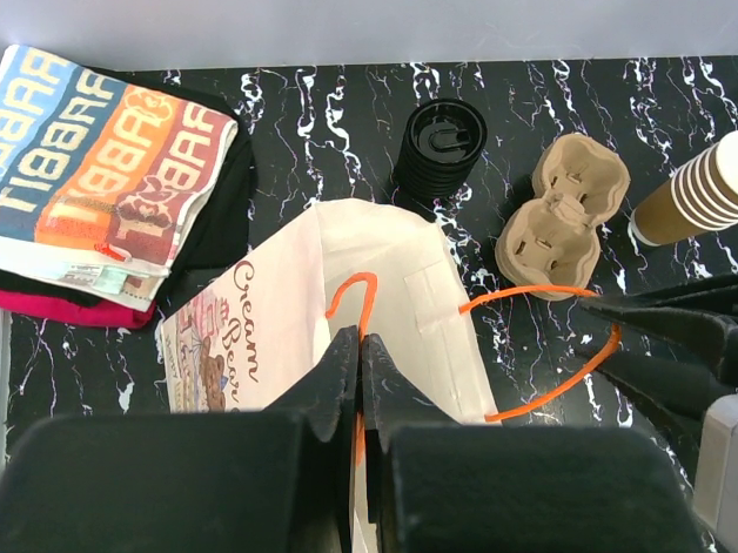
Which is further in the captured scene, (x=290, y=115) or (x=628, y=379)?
(x=290, y=115)

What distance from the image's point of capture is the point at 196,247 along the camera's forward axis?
19.95 inches

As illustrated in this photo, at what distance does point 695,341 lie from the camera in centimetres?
18.7

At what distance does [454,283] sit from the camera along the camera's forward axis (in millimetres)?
325

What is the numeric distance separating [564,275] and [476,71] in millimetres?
329

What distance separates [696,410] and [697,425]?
0.48 inches

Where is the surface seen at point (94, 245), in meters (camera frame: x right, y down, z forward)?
(-0.269, -0.030, 0.447)

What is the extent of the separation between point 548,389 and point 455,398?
0.27 metres

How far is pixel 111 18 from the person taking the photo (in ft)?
1.65

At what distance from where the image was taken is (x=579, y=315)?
573 mm

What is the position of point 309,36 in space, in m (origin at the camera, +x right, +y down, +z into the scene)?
(-0.074, -0.300, 0.574)

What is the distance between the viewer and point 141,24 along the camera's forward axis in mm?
516

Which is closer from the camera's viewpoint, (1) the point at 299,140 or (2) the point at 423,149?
(2) the point at 423,149

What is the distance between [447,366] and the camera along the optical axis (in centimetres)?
32.7

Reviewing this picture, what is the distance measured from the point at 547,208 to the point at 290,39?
0.38m

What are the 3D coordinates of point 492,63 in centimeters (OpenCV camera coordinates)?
(18.0, -30.9, 66.6)

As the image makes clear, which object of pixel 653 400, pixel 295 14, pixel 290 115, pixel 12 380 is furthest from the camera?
pixel 290 115

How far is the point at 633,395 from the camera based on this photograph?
0.23 meters

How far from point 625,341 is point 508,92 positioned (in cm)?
37.7

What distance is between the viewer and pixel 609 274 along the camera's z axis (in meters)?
0.60

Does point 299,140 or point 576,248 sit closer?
point 576,248

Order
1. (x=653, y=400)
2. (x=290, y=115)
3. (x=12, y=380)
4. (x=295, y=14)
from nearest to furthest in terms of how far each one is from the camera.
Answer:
1. (x=653, y=400)
2. (x=12, y=380)
3. (x=295, y=14)
4. (x=290, y=115)

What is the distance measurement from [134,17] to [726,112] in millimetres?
840
